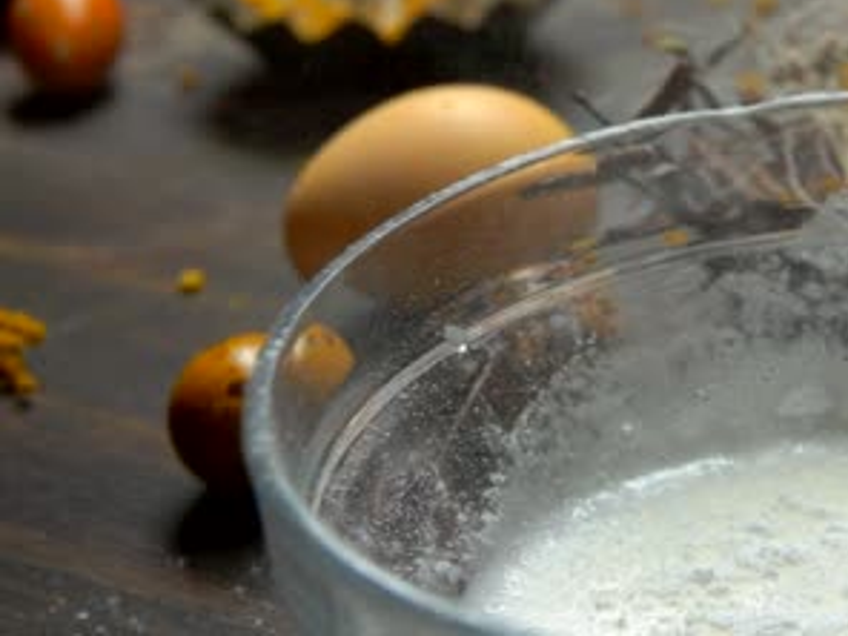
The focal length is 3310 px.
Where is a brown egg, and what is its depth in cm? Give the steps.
Location: (425, 167)
Edges: (285, 213), (591, 167)
Span in the image = √((591 − 285)² + (213 − 167)²) = 309 px
Real span ≈ 5.6 cm
Depth = focal length × real span ÷ span in the image = 3310 × 5.6 ÷ 309 = 60.0 cm
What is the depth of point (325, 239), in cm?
60.5
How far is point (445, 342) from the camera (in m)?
0.508
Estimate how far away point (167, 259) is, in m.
0.668
